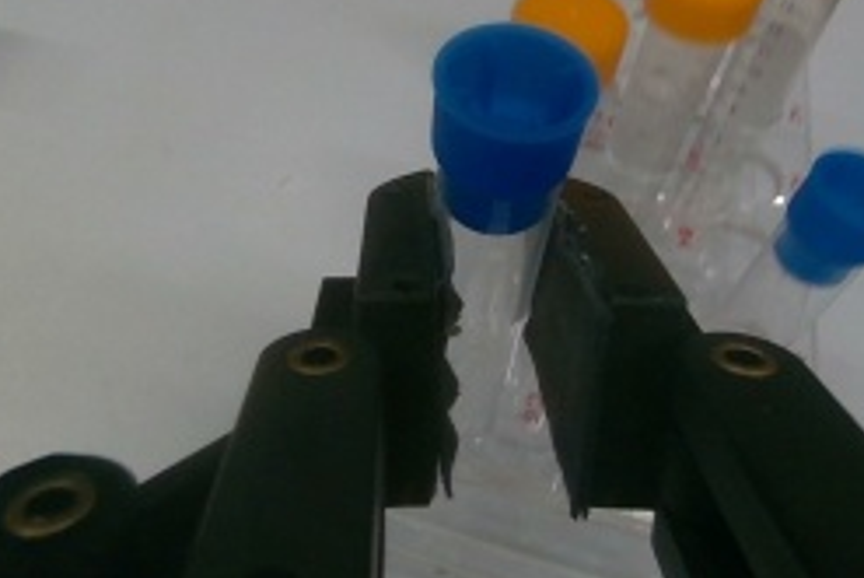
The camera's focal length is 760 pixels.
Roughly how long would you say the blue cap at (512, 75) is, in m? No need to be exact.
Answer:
0.02
